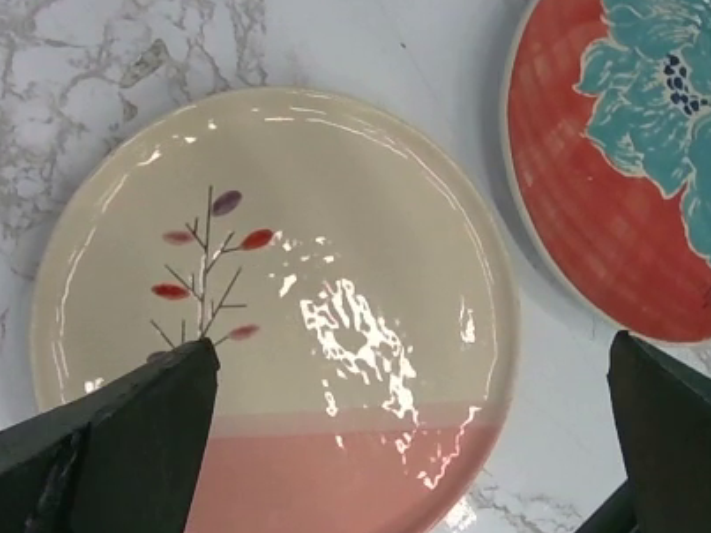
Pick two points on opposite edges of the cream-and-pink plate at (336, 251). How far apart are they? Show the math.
Real size: about 21.0 cm
Opposite edges: (126, 143), (444, 514)
Size in pixels = sqrt((444 - 126)^2 + (514 - 143)^2) = 489 px
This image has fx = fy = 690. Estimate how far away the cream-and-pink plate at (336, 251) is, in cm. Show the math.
Distance = focal length * real size / size in pixels = 690 * 21.0 / 489 = 29.6 cm
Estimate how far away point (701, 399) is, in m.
0.102
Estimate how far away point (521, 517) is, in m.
0.345
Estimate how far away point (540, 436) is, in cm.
35.3
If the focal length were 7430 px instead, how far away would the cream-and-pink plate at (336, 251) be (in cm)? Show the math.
Distance = focal length * real size / size in pixels = 7430 * 21.0 / 489 = 319.1 cm
